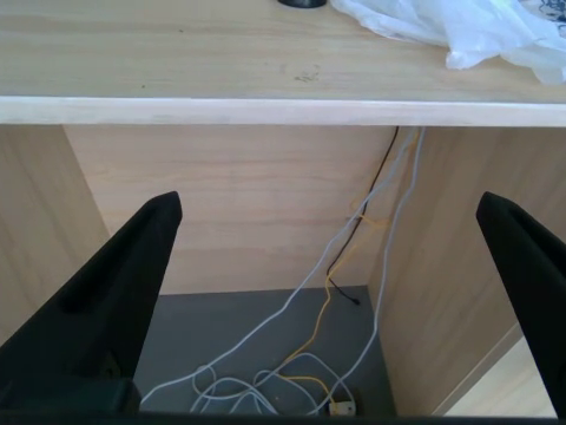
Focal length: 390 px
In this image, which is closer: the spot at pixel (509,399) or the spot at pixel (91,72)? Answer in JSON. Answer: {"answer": "spot at pixel (91,72)"}
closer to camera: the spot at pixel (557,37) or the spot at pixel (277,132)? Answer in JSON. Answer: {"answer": "spot at pixel (557,37)"}
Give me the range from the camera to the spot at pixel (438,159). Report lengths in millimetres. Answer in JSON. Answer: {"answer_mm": 733}
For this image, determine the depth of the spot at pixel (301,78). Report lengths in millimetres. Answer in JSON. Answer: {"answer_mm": 268}
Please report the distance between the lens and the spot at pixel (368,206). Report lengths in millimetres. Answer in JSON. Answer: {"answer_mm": 962}
